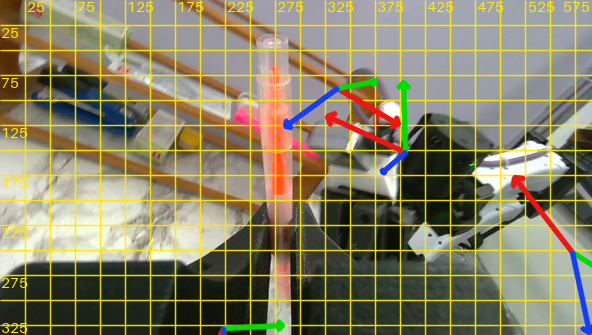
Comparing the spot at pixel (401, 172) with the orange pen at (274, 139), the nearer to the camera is the orange pen at (274, 139).
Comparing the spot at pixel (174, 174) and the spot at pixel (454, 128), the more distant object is the spot at pixel (174, 174).
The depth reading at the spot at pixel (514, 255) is 2.31 meters.
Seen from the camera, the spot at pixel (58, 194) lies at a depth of 0.40 meters.
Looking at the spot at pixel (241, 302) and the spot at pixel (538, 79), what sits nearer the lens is the spot at pixel (241, 302).
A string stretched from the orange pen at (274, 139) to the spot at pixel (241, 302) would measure 0.05 meters.
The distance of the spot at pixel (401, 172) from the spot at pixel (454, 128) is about 0.06 meters.
